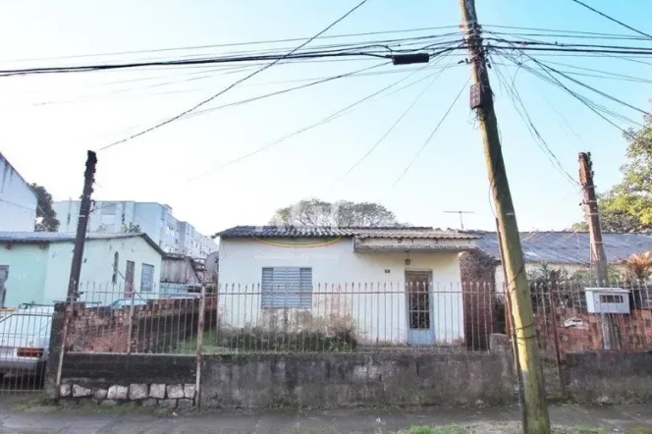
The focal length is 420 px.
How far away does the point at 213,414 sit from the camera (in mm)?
6329

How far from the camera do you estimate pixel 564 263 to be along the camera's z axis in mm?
17049

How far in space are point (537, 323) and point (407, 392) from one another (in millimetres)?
3176

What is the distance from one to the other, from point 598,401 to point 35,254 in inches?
573

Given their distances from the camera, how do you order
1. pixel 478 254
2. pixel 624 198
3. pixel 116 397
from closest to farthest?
pixel 116 397
pixel 624 198
pixel 478 254

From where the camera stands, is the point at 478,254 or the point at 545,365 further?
the point at 478,254

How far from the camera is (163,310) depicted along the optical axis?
31.4ft

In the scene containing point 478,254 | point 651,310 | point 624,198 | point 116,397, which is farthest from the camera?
point 478,254

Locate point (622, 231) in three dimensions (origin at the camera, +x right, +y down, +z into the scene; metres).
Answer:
(19.47, 0.98, 29.45)

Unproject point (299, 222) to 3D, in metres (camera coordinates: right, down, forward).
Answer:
(-2.09, 0.45, 32.59)

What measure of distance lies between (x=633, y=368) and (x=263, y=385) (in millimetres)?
6233

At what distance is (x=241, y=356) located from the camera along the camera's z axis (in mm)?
6755

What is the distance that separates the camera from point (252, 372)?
6730mm

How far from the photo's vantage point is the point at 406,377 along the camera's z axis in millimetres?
6954

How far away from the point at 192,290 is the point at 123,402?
15.4m

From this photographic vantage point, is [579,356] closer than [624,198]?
Yes

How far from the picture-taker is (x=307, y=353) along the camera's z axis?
688cm

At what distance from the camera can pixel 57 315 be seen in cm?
679

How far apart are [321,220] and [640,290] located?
1014 inches

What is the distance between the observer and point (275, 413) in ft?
21.1

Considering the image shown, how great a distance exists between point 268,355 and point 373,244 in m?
6.28

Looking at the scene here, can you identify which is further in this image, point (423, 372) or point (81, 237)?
point (81, 237)

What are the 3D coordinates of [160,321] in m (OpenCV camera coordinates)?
(-3.91, 2.47, 9.64)
